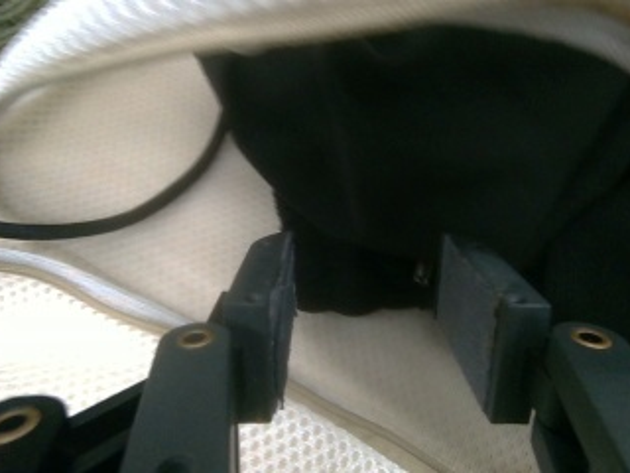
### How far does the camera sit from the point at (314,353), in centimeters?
About 14.8 cm

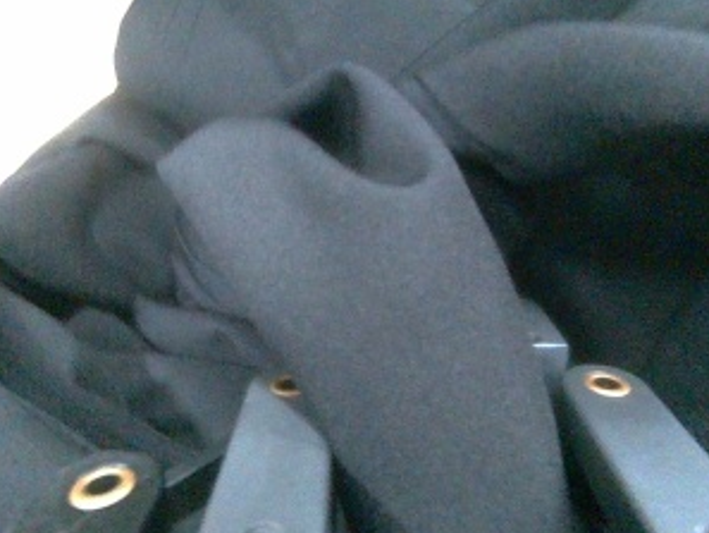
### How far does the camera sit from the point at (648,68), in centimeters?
About 8.5 cm

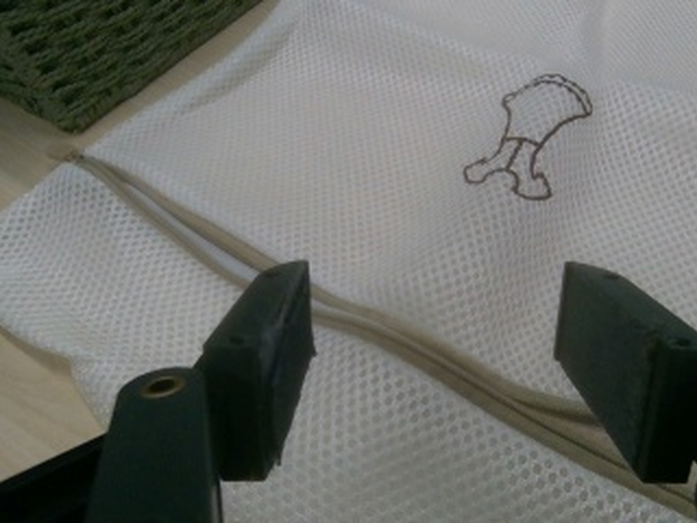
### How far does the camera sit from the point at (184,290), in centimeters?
About 19.8 cm

